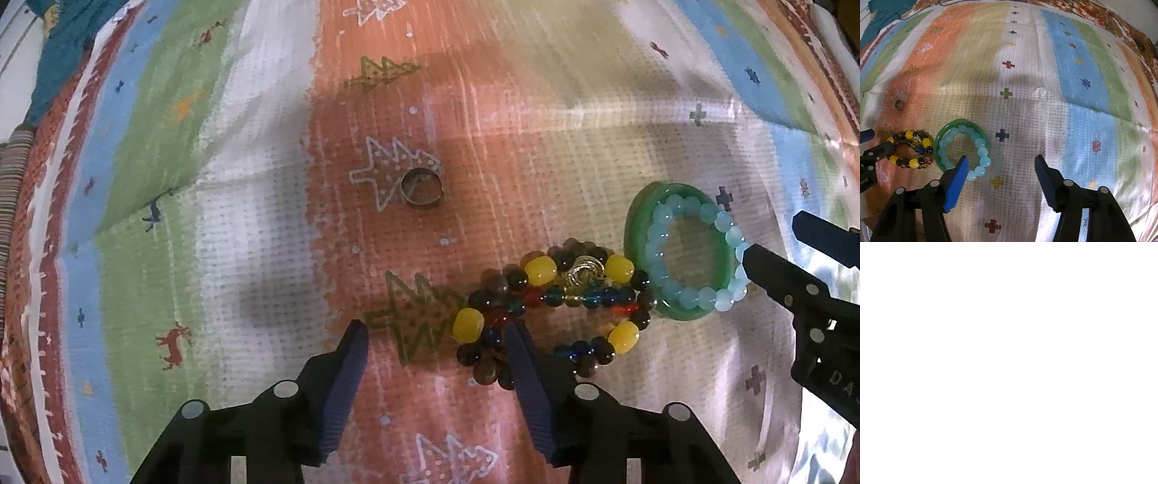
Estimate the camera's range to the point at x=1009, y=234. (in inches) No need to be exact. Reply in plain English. The point at x=1009, y=234 lies at roughly 4 inches from the camera.
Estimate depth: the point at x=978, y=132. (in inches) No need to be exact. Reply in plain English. From the look of it, the point at x=978, y=132 is 6 inches from the camera.
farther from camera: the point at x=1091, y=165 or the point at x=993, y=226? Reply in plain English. Depth comparison of the point at x=1091, y=165 and the point at x=993, y=226: the farther is the point at x=1091, y=165.
